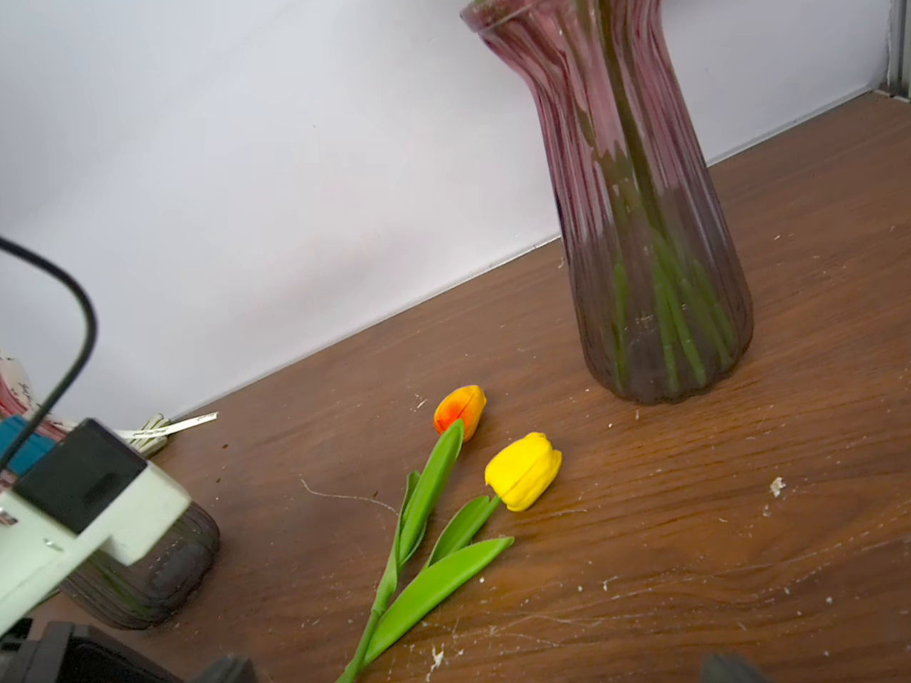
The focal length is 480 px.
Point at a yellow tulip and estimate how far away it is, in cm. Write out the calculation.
Position in the image: (522, 470)
Edge pixels: (498, 495), (551, 444)
Apparent size = sqrt((551 - 498)^2 + (495 - 444)^2) = 74 px
Physical size: about 4.2 cm
Distance from the camera = focal length * physical size / apparent size = 480 * 4.2 / 74 = 27.2 cm
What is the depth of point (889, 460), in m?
0.218
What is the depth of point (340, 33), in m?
0.452
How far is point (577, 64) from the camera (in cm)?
19.9
